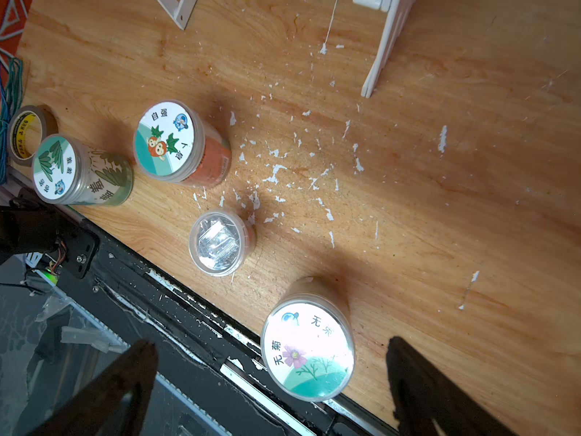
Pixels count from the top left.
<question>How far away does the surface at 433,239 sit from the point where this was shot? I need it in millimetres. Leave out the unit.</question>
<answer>284</answer>
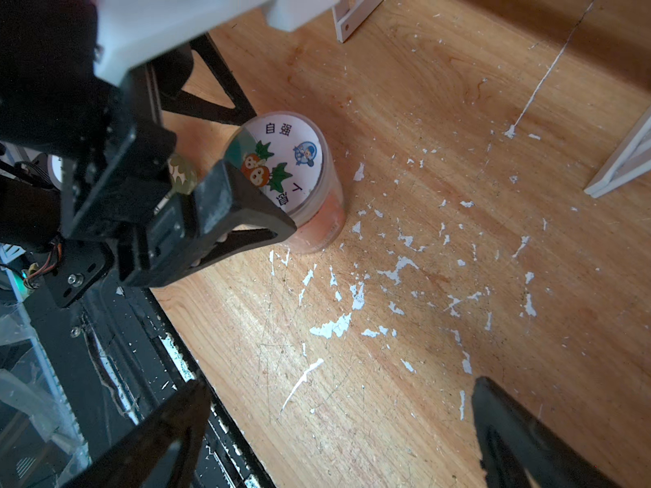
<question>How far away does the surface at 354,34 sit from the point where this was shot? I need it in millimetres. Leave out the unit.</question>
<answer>308</answer>
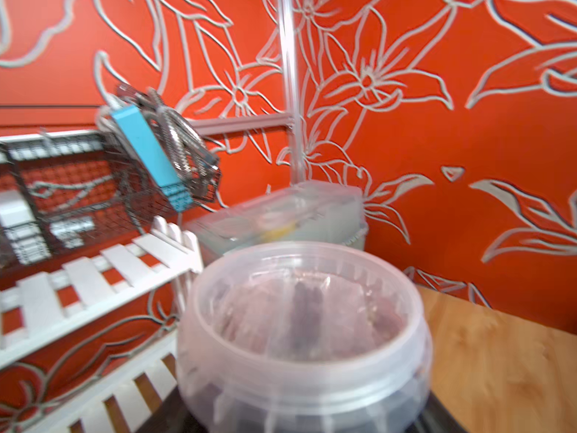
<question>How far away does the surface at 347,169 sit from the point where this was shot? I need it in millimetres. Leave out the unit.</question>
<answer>716</answer>
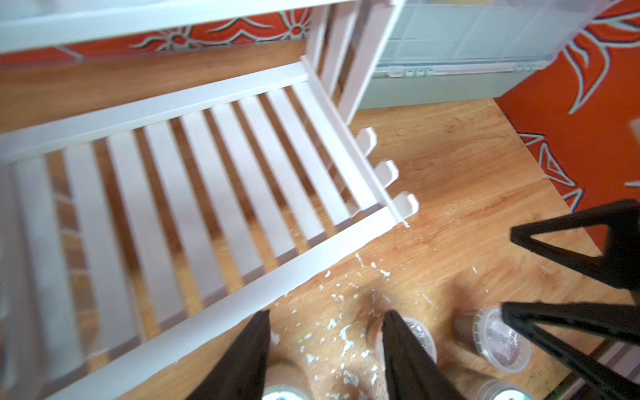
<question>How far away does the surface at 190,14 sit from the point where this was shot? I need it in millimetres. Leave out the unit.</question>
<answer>129</answer>
